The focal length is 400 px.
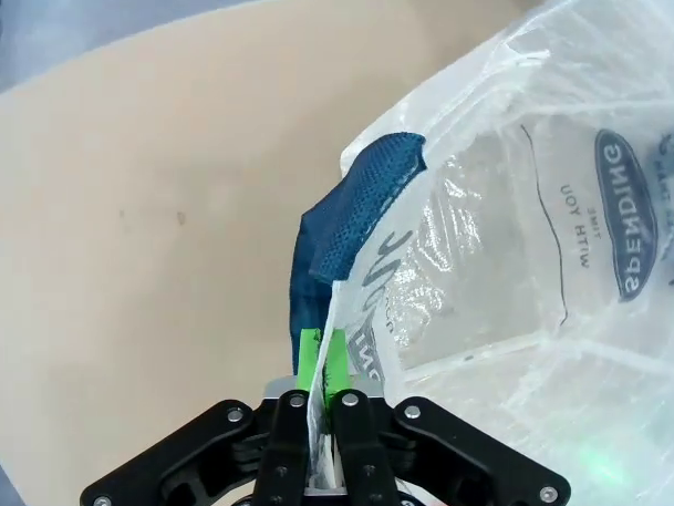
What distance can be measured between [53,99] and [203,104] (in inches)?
6.55

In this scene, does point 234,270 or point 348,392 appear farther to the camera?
point 234,270

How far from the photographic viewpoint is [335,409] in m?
0.106

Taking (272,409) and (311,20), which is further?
(311,20)

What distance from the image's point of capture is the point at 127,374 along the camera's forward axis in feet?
1.142

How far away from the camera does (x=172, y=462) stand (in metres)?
0.083

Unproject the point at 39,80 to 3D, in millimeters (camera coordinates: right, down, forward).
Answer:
(-310, -186, 307)

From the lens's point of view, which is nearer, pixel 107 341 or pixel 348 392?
pixel 348 392

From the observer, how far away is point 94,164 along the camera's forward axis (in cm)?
32.9

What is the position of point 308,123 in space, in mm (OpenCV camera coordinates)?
(-27, -121, 358)

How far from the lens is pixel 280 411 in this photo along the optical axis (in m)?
0.104

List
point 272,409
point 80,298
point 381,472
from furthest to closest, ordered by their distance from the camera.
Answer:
point 80,298
point 272,409
point 381,472

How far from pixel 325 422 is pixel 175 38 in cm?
37.3

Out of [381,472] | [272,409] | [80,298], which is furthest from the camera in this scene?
[80,298]

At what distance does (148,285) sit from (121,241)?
4.9 cm

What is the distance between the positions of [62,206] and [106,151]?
71mm

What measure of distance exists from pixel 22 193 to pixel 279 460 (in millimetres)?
402

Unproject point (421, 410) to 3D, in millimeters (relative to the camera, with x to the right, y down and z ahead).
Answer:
(24, 44, 105)

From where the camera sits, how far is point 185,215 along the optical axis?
0.349 meters

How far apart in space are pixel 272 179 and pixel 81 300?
22.4 centimetres

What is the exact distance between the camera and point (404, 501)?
72 millimetres

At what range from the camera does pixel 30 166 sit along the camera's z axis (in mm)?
316

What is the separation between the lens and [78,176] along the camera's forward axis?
0.327 m
